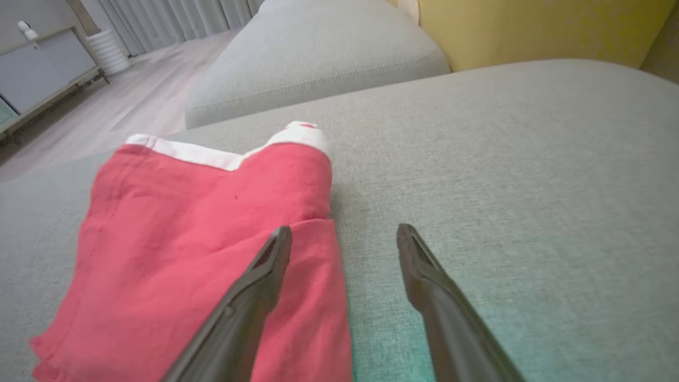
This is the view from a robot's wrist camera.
Is the surface at (625,343) less than 0.8 ft away from where the picture was taken?
a) Yes b) No
Answer:
a)
Which one's nearer, the surface at (68,152) or the surface at (126,60)?
a) the surface at (126,60) b) the surface at (68,152)
Answer:
b)
hey which is further back, the surface at (620,109) or the surface at (162,16)
a) the surface at (162,16) b) the surface at (620,109)
Answer:
a)
Can you tell how far the surface at (122,29) is from the camera?
a) 2.0 ft b) 3.4 ft c) 5.7 ft d) 9.5 ft
Answer:
d)
What's the camera's distance to the surface at (280,234)?
Answer:
0.3 ft
Please determine how far apart the surface at (280,234) and the surface at (162,16) are.
a) 27.9 ft b) 13.4 ft c) 3.1 ft d) 6.4 ft
Answer:
b)
